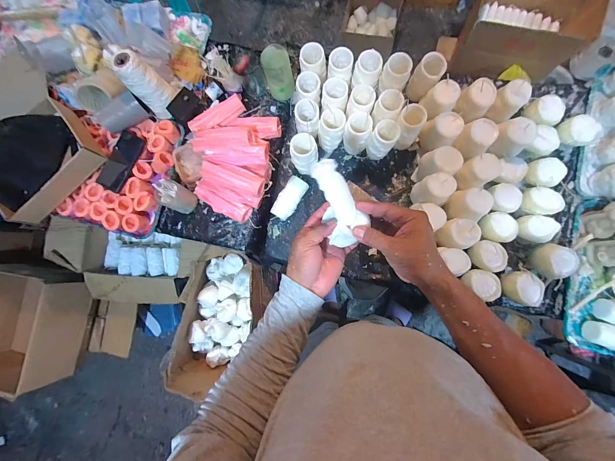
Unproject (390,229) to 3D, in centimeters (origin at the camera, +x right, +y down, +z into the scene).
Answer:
(12.8, -0.1, 40.9)

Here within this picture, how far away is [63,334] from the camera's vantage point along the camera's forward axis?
3.271ft

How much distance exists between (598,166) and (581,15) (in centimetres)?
71.9

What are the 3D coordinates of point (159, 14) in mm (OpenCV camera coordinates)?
(-422, -614, 753)

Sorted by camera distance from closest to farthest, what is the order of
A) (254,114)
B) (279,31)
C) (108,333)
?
(254,114) < (108,333) < (279,31)

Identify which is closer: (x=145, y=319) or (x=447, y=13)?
(x=145, y=319)

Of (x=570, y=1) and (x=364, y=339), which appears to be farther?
(x=570, y=1)

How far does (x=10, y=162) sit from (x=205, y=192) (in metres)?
0.511

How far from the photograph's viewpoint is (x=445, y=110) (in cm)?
61.9

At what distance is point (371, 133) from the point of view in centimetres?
62.4

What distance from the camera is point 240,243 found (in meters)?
0.715

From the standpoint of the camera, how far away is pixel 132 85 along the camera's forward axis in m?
0.635

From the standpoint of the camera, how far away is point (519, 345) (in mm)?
314

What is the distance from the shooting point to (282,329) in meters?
0.366

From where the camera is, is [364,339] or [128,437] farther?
[128,437]

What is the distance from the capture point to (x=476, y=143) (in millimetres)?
592

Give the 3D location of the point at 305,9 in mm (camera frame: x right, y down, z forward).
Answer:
(-13, -1306, 1563)

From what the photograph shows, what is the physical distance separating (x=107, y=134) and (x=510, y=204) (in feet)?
3.444

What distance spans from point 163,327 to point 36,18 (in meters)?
1.221

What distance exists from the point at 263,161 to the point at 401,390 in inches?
22.13

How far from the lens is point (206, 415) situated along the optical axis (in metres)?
0.329

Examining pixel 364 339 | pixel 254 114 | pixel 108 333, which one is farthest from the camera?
pixel 108 333

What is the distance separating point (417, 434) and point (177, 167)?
745 millimetres
